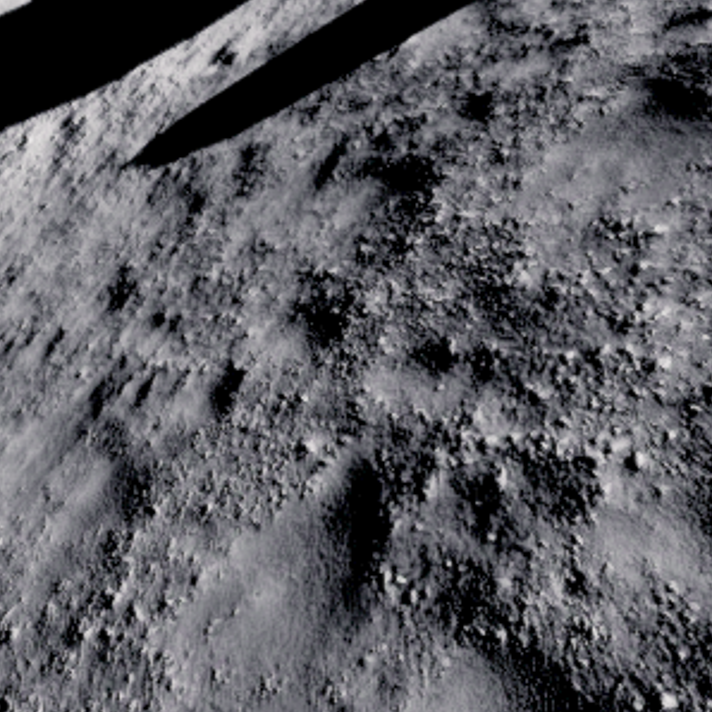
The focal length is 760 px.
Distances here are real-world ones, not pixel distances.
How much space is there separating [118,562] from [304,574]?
1.76m

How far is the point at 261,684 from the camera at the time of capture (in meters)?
4.01

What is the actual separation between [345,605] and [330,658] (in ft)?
1.00

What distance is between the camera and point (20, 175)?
17310 millimetres

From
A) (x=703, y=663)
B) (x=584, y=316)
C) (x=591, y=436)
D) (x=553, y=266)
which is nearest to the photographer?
(x=703, y=663)

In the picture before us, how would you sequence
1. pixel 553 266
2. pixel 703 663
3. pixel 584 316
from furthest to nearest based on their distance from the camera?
pixel 553 266
pixel 584 316
pixel 703 663

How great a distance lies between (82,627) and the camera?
16.7 feet

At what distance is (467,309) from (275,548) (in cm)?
219

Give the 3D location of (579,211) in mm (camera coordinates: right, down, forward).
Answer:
(1544, -1038, 5862)

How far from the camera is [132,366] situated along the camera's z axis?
7.85m

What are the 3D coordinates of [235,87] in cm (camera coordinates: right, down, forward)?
(-237, -512, 1441)

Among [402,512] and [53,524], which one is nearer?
[402,512]

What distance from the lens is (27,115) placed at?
21131 mm

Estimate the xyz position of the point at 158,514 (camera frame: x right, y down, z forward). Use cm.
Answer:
(-151, 121, 562)

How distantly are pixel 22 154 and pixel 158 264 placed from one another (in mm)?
11488

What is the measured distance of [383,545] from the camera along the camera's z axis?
434 cm

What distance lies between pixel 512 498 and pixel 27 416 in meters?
6.04

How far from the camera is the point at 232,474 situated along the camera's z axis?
555cm

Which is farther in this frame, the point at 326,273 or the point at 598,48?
the point at 598,48

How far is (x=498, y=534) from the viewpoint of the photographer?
13.3 feet

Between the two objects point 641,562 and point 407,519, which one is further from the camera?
point 407,519

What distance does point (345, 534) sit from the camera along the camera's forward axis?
4550mm

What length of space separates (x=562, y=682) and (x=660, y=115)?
4537 millimetres
